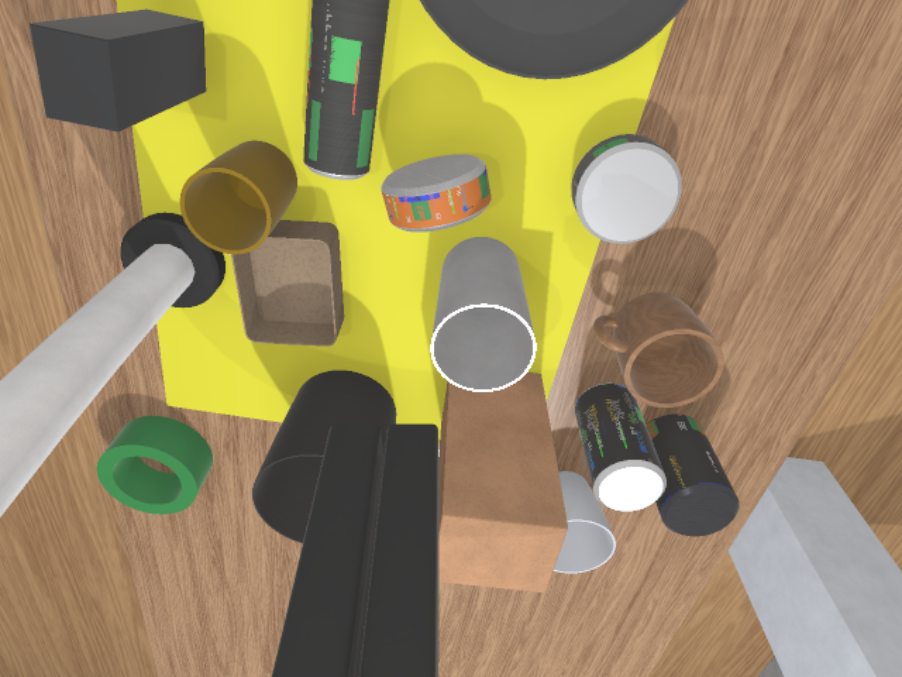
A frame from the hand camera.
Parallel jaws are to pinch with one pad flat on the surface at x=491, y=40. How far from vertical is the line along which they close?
22°.

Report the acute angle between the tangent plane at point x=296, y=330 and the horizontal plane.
90°.

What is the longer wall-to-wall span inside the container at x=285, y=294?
106 mm.

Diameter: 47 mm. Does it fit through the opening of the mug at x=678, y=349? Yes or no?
Yes.

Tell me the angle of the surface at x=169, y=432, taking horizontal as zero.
90°.

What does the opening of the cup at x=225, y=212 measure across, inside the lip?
61 mm.

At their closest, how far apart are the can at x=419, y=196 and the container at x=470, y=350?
42 mm.

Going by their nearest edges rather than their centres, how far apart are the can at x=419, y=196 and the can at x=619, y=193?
71 mm.

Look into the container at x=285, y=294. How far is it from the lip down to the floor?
39 mm.

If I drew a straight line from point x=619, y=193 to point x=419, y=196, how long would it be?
167 mm.

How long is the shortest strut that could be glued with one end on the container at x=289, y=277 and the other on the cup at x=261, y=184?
5 mm.

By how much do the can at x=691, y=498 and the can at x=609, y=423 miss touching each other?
20 mm.

